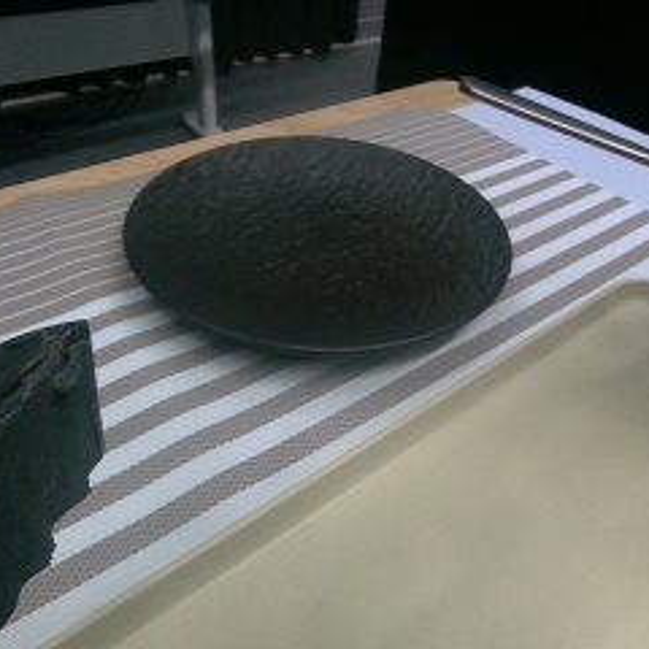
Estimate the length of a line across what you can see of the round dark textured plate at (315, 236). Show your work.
Actual size ~ 20.3 cm
Edge pixels: (125, 244), (509, 244)
Size in the image = 509 - 125 = 384 px
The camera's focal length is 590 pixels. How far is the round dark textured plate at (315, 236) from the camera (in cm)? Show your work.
Distance = focal length * actual size / size in the image = 590 * 20.3 / 384 = 31.2 cm
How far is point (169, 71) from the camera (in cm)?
210.7
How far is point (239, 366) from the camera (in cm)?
27.1
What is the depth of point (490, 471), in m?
0.233
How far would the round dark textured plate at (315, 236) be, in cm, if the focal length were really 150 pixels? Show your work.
Distance = focal length * actual size / size in the image = 150 * 20.3 / 384 = 7.9 cm
